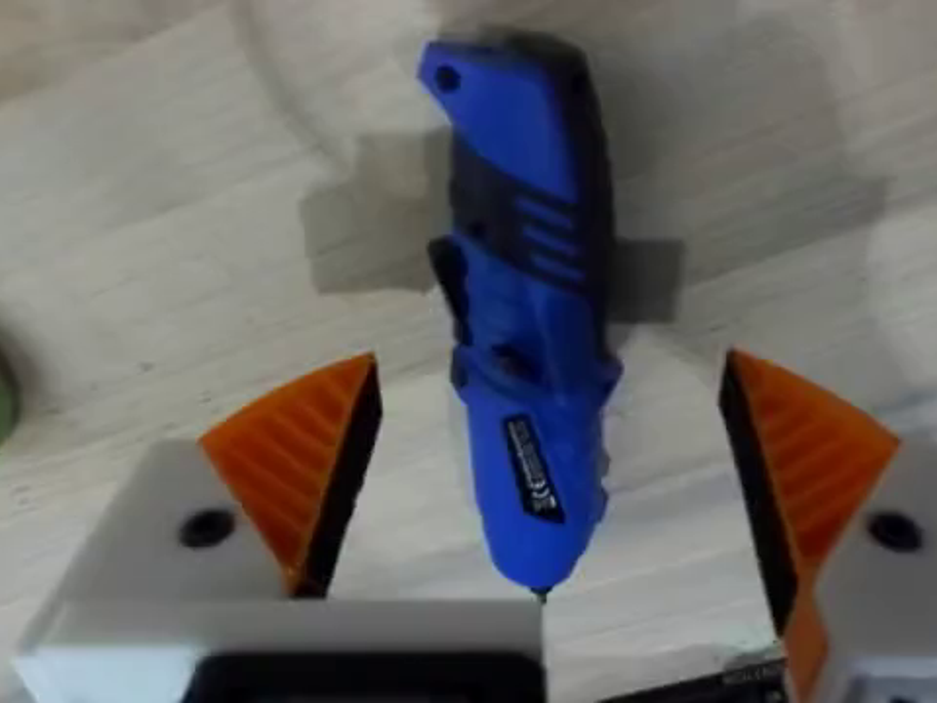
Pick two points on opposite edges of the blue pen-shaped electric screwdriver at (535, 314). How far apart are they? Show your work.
Real size ~ 4.6 cm
Edge pixels: (453, 319), (605, 310)
Size in the image = sqrt((605 - 453)**2 + (319 - 310)**2) = 152 px
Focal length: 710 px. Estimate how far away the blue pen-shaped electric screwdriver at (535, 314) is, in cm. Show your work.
Distance from the camera = focal length * real size / size in the image = 710 * 4.6 / 152 = 21.5 cm
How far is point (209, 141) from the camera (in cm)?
21.7
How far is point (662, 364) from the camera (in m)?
0.268
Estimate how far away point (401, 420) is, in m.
0.280
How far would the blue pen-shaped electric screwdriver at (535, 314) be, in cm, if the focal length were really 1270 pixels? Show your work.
Distance from the camera = focal length * real size / size in the image = 1270 * 4.6 / 152 = 38.4 cm
